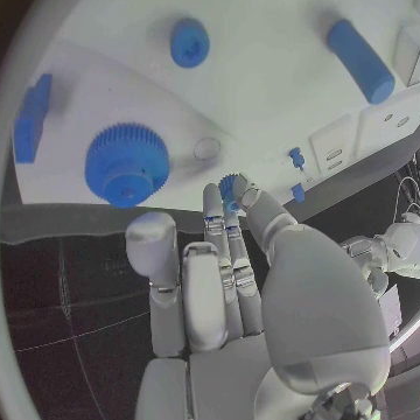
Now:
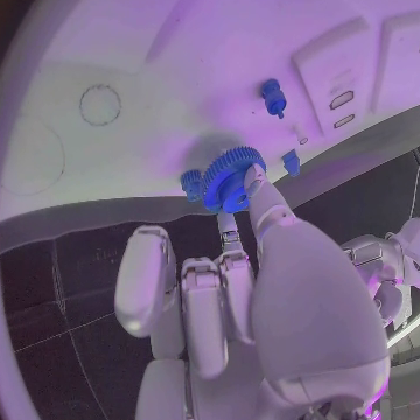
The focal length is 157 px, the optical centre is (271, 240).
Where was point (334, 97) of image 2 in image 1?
[329, 154]
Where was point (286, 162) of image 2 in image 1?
[294, 192]
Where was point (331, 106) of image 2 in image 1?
[327, 158]
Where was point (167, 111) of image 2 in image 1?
[240, 161]
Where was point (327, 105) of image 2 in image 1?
[325, 158]
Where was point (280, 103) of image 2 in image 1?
[301, 160]
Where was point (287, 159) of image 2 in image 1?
[295, 189]
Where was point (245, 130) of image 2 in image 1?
[275, 173]
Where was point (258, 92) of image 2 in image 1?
[288, 154]
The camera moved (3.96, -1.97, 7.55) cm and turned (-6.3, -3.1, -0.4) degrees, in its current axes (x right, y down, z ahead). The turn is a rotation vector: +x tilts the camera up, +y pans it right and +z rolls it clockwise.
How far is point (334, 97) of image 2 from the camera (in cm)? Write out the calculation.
In image 1: (329, 154)
Lens distortion: too large to triangulate
Depth ≈ 10.5 cm
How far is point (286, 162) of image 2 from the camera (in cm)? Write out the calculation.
In image 1: (294, 192)
Lens distortion: too large to triangulate
Depth ≈ 19.5 cm
